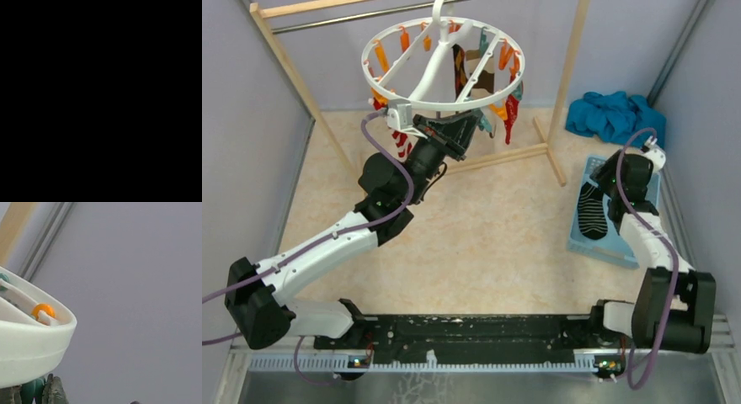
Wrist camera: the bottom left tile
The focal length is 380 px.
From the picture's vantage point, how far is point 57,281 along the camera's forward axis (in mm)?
839

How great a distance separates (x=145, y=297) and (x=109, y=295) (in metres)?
0.074

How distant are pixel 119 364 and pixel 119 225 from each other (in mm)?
274

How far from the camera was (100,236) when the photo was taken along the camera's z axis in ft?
2.619

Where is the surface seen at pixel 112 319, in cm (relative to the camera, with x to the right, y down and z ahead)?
(2.1, 3.4, 78.1)

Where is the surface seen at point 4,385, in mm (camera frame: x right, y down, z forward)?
(-29, 25, 110)

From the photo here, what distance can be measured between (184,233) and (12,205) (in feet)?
1.288

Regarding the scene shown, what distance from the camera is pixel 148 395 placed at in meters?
0.740

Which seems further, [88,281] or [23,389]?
[88,281]

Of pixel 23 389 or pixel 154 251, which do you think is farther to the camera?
pixel 154 251

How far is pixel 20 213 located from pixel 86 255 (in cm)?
39.7

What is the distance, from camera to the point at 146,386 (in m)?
0.743

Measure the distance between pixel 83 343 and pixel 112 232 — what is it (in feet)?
0.763

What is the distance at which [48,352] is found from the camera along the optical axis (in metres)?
0.127

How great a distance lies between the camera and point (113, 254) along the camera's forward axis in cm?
78.5

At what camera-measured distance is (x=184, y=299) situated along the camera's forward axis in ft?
2.377

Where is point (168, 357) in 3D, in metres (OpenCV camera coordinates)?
(0.121, 0.103, 0.731)

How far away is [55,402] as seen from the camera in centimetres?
11.0

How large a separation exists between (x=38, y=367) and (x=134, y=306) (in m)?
0.645

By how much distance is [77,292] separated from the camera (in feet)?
2.678
